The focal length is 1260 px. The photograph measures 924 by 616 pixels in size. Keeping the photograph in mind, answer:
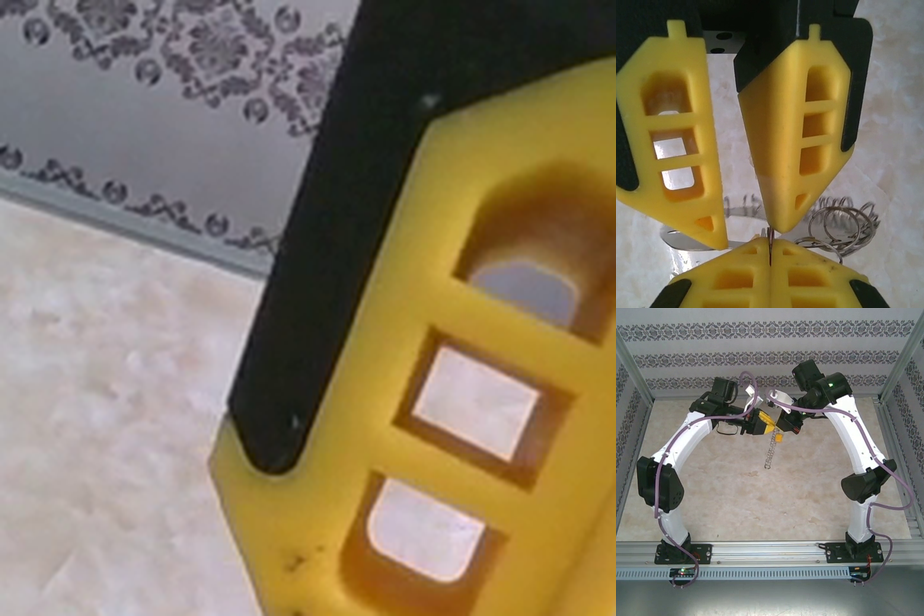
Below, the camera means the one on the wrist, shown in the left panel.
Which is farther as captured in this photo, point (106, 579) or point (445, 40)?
point (106, 579)

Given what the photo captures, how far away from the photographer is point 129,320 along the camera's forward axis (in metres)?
0.618

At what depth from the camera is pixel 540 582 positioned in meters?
0.082

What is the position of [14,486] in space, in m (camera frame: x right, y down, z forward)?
(-0.115, 0.072, 0.513)

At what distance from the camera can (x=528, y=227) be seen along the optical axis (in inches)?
3.31

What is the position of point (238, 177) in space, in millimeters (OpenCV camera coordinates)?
(-38, -73, 746)

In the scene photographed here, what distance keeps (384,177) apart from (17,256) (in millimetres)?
567

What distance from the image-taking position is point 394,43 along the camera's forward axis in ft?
0.250

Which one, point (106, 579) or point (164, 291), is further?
point (164, 291)

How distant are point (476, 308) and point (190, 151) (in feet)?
2.199

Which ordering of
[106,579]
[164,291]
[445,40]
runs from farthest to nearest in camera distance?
1. [164,291]
2. [106,579]
3. [445,40]

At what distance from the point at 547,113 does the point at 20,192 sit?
0.650 metres

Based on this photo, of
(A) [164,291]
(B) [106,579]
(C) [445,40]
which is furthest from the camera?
(A) [164,291]

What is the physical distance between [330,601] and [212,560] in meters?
0.438

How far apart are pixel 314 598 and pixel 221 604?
0.424 meters

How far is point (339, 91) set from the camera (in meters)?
0.078

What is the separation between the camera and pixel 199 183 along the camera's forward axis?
2.464 feet

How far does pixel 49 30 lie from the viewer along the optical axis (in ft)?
2.319

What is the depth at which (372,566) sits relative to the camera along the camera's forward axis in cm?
9.0

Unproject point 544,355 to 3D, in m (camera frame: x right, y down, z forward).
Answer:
(0.015, 0.003, 0.078)

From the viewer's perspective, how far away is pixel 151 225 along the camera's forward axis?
74.6 cm

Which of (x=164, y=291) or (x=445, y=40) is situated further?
(x=164, y=291)

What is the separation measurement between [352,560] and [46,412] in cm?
47.8
